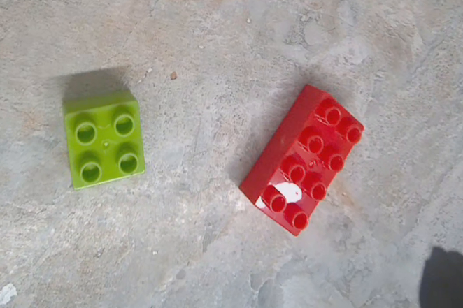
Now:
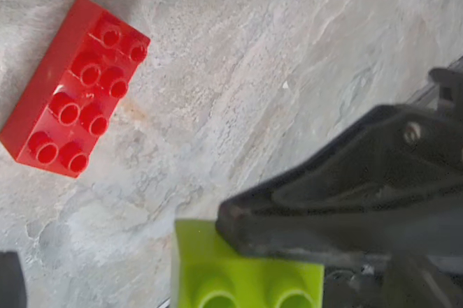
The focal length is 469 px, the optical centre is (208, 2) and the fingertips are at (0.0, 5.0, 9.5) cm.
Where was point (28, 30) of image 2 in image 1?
[268, 105]
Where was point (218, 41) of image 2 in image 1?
[425, 147]
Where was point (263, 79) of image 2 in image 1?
out of view
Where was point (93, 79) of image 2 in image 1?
[317, 149]
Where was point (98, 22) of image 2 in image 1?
[322, 104]
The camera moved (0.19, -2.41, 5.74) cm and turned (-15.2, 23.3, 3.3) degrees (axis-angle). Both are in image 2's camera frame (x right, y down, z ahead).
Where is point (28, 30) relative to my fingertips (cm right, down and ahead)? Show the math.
In image 1: (268, 105)
Lens distortion: small, but non-square pixels can throw off triangulation
Estimated depth: about 18.2 cm
Right of the camera = (x - centre x) * depth / focal length = (28 - 208) * 18.2 / 469 = -7.0 cm
Down from the camera = (y - centre y) * depth / focal length = (30 - 2) * 18.2 / 469 = 1.1 cm
From the fingertips = (right, down, depth) - fingertips = (-7.0, 1.1, 18.2) - (0.0, 5.0, 9.5) = (-7.0, -3.9, 8.7) cm
Between the fingers? no
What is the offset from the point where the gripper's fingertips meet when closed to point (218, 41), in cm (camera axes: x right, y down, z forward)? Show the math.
In image 1: (425, 147)
Lens distortion: small, but non-square pixels can throw off triangulation
Estimated depth: about 26.1 cm
Right of the camera: about 0.5 cm
Down from the camera: about 2.0 cm
From the fingertips = (right, down, depth) - fingertips = (0.5, 2.0, 26.1) - (0.0, 5.0, 9.5) = (0.5, -3.0, 16.6) cm
Between the fingers? no
